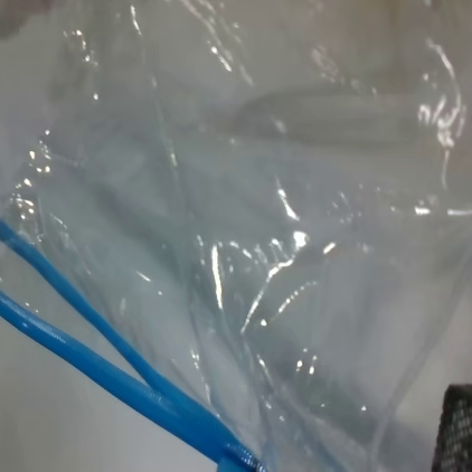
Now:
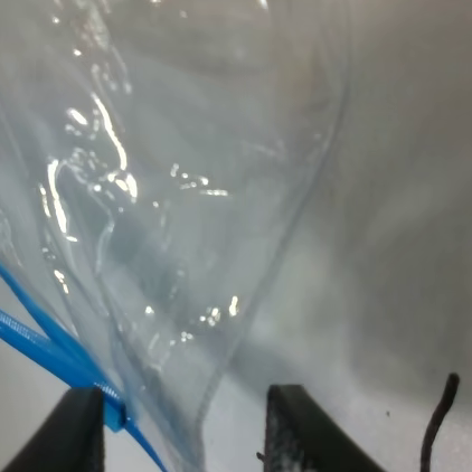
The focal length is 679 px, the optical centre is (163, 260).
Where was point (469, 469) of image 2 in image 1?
out of view
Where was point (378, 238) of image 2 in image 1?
[460, 325]
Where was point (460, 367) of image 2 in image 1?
out of view
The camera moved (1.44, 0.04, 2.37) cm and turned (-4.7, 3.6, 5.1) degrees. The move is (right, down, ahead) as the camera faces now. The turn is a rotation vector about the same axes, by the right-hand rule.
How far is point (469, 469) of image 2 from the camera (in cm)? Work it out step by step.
Same point in image 1: out of view, so can't triangulate
Estimated depth: about 12.0 cm
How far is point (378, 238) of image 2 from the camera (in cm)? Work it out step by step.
Same point in image 1: (460, 325)
Lens distortion: small
With the camera's turn undone = (460, 325) rotated by (4.7, -3.6, -5.1) degrees = (412, 244)
Parallax in x = 412 - 378 = 34 px
Pixels from centre = 412 - 163 = 249 px
Depth = (focal length * move right - pixels from centre * move ahead) / parallax = (679 * 1.44 - 249 * 2.37) / 34 = (977.76 - 590.13) / 34 = 387.63 / 34 = 11.4 cm
